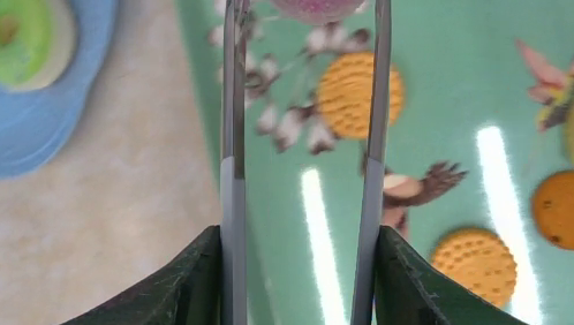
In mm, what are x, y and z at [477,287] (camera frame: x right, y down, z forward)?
(106, 69, 269)

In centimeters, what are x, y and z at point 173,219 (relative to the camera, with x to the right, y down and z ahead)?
(-7.2, 3.6, 32.2)

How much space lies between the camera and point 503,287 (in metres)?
0.266

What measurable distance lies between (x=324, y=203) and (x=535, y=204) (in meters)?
0.118

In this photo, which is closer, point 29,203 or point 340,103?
point 340,103

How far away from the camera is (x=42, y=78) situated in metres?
0.312

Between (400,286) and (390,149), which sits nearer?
(400,286)

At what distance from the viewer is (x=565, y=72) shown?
0.854ft

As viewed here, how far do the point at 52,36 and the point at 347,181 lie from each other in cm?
19.3

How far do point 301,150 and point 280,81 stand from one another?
43mm

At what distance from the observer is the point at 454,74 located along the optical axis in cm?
27.3

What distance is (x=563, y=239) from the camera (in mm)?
261

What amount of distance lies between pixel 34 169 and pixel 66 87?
0.183ft

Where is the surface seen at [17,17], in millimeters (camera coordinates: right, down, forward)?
(-155, -84, 297)

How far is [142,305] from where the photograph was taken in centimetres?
8.8

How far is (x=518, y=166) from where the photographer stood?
0.884ft

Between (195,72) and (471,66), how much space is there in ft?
0.533

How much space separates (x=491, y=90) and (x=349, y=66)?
0.261ft

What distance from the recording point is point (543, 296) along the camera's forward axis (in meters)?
0.271

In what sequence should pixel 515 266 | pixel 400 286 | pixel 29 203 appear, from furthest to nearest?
pixel 29 203 > pixel 515 266 > pixel 400 286

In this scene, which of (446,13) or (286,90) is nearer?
(446,13)

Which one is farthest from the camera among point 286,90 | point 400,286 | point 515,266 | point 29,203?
point 29,203

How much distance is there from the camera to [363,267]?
133 mm
